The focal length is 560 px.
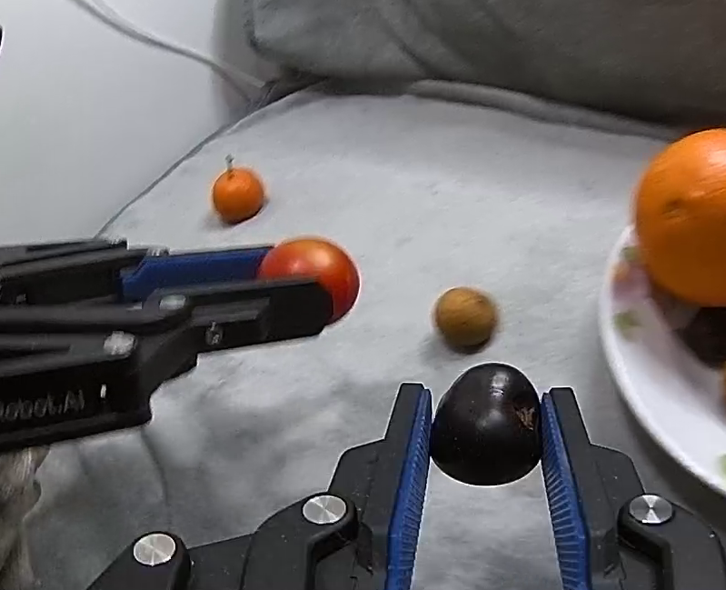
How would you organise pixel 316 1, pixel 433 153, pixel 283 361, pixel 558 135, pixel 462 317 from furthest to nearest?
pixel 316 1 → pixel 433 153 → pixel 558 135 → pixel 283 361 → pixel 462 317

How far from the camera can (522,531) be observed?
168 mm

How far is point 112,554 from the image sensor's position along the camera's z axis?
0.692 feet

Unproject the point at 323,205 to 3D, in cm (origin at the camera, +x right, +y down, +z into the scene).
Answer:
(-2.6, -5.6, 35.6)

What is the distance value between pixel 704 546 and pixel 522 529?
0.11 m

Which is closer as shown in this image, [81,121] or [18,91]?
[18,91]

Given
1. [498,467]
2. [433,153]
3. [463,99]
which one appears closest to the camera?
[498,467]

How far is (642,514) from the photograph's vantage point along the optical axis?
7.3cm

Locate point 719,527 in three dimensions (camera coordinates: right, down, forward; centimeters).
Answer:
(10.8, 7.7, 14.0)

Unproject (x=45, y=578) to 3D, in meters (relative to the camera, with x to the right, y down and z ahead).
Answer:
(-0.159, 0.134, 0.212)

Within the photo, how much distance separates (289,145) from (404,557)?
395mm

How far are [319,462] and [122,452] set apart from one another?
0.361 feet

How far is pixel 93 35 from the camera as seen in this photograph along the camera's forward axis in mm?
397

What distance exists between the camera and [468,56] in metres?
0.37

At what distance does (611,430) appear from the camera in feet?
0.60

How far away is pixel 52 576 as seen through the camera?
0.21 metres

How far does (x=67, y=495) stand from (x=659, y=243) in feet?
0.94

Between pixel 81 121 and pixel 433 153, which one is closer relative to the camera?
pixel 433 153

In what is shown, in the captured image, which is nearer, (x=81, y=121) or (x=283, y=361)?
(x=283, y=361)

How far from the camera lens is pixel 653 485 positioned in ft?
0.53

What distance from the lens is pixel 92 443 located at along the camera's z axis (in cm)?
26.4

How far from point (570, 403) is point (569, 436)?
0.53 inches

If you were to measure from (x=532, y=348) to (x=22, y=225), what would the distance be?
40.8cm
